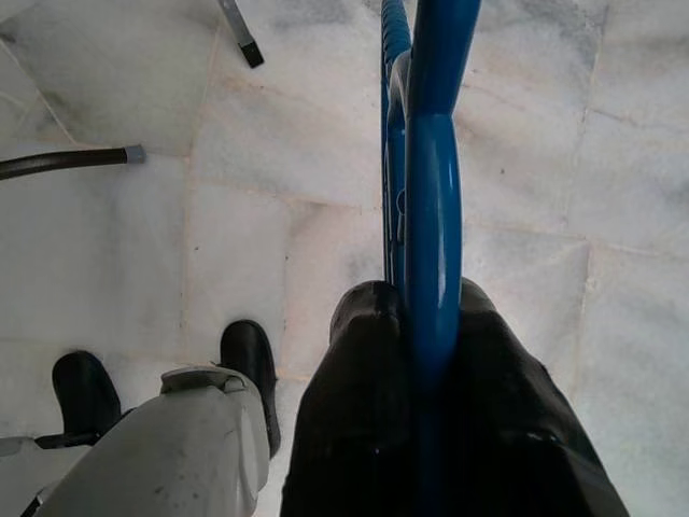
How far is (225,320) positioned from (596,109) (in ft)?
2.145

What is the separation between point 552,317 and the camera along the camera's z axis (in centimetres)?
66.5

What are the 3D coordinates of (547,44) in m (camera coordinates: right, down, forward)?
(0.314, -0.322, 0.660)

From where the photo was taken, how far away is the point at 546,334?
66.6cm

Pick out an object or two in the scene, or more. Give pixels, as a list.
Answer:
- blue hanger (435, 161)

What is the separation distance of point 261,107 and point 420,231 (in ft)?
2.067

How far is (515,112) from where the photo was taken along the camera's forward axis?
659 millimetres

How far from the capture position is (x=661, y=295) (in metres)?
0.672

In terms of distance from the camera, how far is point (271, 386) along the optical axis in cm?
61.9

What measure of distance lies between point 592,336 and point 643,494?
260 millimetres

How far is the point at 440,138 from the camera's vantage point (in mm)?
69

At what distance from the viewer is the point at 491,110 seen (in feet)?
2.159

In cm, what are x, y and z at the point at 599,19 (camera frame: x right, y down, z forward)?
(39.5, -36.2, 66.2)

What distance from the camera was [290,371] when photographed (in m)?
0.644

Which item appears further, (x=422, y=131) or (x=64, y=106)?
(x=64, y=106)

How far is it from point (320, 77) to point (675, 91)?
1.818 feet
